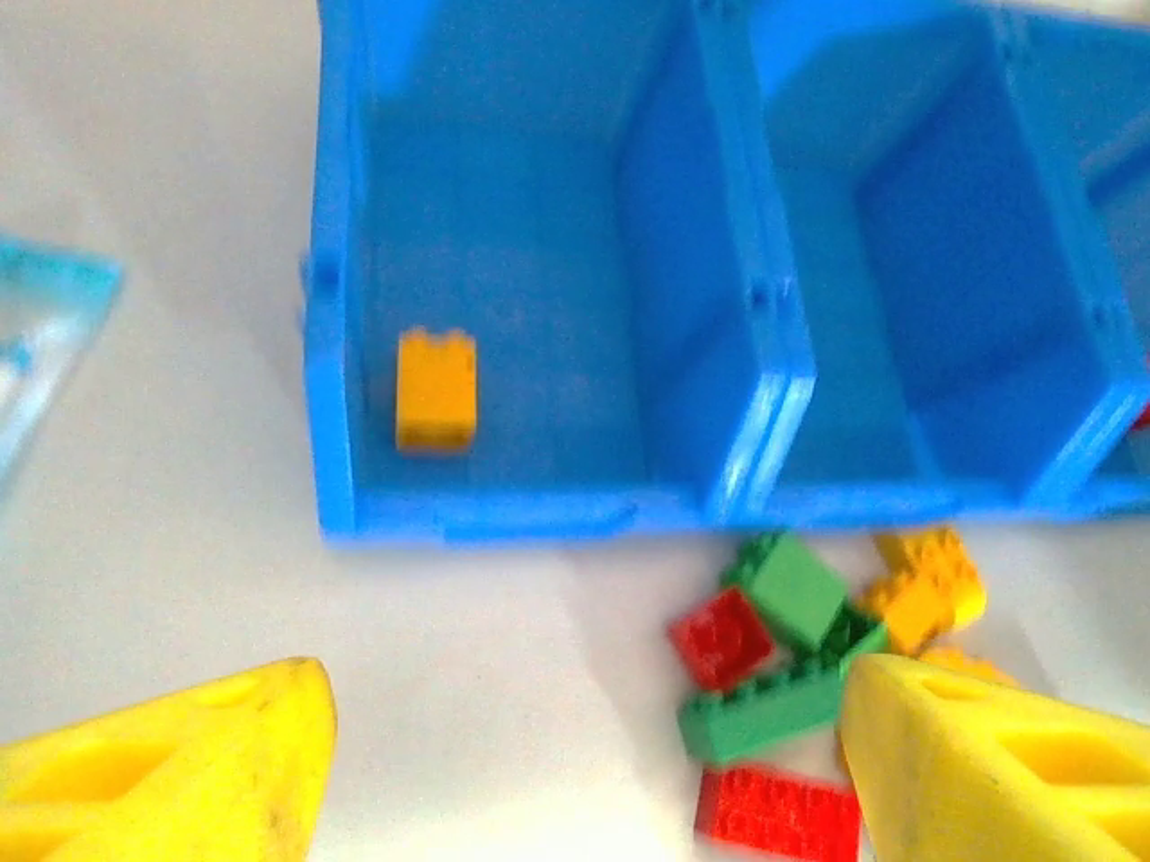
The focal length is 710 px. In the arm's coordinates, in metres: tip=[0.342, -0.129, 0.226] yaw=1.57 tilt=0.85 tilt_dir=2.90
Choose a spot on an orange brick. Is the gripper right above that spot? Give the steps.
Orange brick: at (435, 387)
Where the gripper would land: (451, 702)
Offset right in the image ≈ -0.017 m
Offset up in the image ≈ 0.118 m
Image right, in the arm's axes = (cos(yaw), sin(yaw)) = (cos(1.57), sin(1.57)) = (0.001, 1.000)
Image up, in the arm's axes = (-sin(yaw), cos(yaw)) = (-1.000, 0.001)
Move = offset right · image right + offset up · image up = -0.017 · (0.001, 1.000) + 0.118 · (-1.000, 0.001) = (-0.118, -0.017) m
Target = tip + move = (0.342, -0.129) + (-0.118, -0.017) = (0.224, -0.146) m
Distance to move = √((-0.118)² + (-0.017)²) = 0.119 m
Lined up (within 0.02 m)? 0.119 ≥ 0.02, so no
